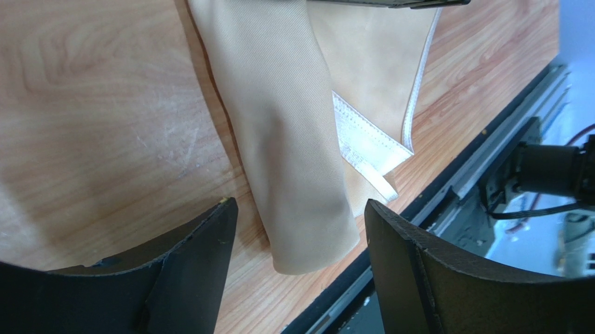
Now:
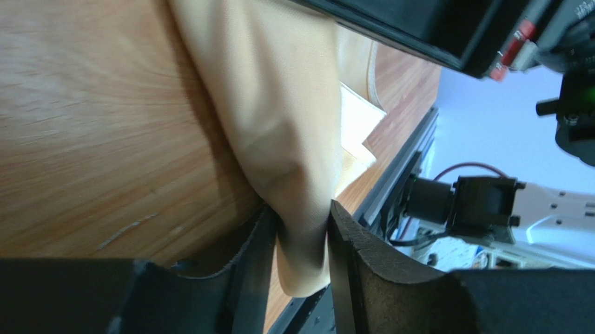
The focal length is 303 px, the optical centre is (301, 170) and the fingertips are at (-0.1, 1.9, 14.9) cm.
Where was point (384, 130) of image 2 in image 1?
[460, 95]
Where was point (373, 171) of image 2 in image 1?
[451, 139]
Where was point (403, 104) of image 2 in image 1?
[487, 65]
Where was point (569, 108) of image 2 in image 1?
out of view
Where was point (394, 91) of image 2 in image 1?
[467, 51]
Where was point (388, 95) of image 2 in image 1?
[456, 57]
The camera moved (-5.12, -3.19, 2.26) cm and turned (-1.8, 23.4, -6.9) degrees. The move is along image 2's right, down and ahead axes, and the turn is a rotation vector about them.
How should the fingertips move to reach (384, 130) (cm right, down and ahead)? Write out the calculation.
Match in image 1: (460, 95)
Lens distortion: small
Corrected for the turn = (460, 95) rotated by (1.8, -23.4, 6.9) degrees = (332, 105)
Parallax in x = 332 - 384 = -52 px
Pixels from centre = 332 - 301 = 31 px
Depth = (focal length * move right - pixels from centre * move ahead) / parallax = (303 * (-5.12) - 31 * 2.26) / (-52) = (-1551.36 - 70.06) / (-52) = -1621.42 / (-52) = 31.2 cm
Right of the camera = (x - centre x) * depth / focal length = (384 - 301) * 31.2 / 303 = 8.5 cm
Down from the camera = (y - centre y) * depth / focal length = (130 - 170) * 31.2 / 303 = -4.1 cm
From the fingertips = (right, down, depth) - fingertips = (8.5, -4.1, 31.2) - (-0.1, 1.9, 14.9) = (8.6, -6.0, 16.3) cm
Is that point where the fingertips would close? no
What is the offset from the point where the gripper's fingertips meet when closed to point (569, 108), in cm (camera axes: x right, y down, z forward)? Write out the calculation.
Match in image 1: out of view, so can't triangulate
Depth ≈ 17.6 cm
Right of the camera ≈ 15.8 cm
Down from the camera ≈ -3.6 cm
From the fingertips = (right, down, depth) - fingertips = (15.8, -3.6, 17.6) - (-0.1, 1.9, 14.9) = (15.9, -5.5, 2.7) cm
Is that point where the fingertips would close? no
